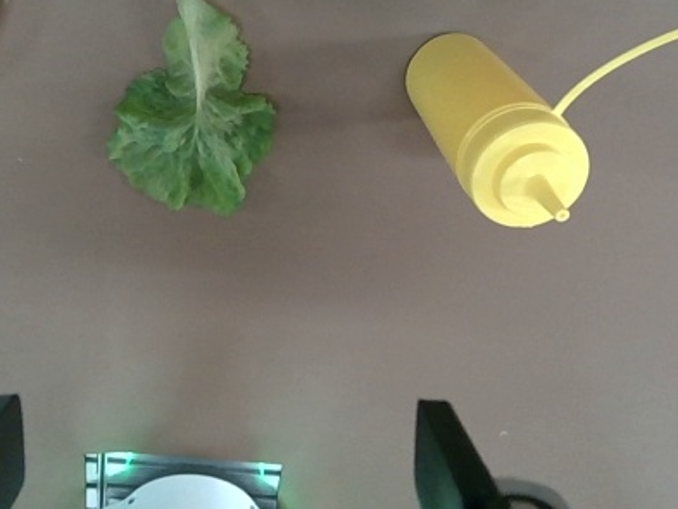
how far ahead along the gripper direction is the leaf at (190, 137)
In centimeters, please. 33.4 cm more.
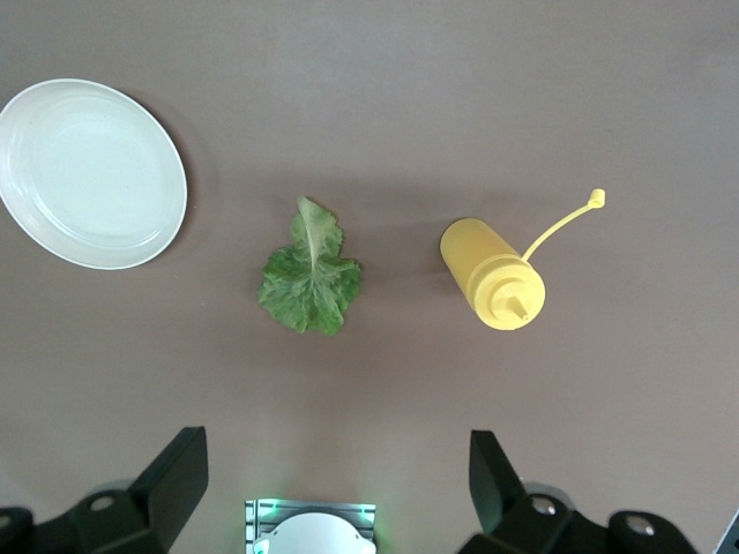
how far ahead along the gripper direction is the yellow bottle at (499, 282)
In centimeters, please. 21.4 cm more.
